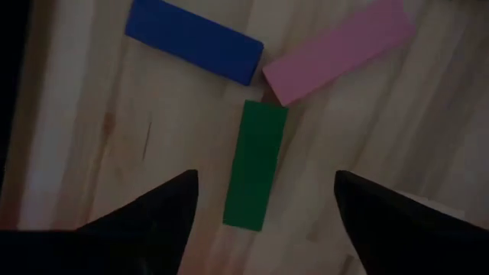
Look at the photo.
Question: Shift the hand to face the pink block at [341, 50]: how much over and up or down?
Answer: 0.039 m right, 0.056 m up

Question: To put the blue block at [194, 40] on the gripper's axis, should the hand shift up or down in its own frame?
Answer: up

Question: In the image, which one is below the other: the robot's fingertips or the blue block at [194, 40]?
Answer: the robot's fingertips

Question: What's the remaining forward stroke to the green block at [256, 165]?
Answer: 0.030 m

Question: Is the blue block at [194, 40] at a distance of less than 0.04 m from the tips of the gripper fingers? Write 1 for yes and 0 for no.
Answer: 0

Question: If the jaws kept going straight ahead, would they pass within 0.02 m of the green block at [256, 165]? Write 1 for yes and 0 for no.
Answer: 1

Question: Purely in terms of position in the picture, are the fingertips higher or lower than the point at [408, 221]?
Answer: higher

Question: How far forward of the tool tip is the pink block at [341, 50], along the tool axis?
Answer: 0.040 m

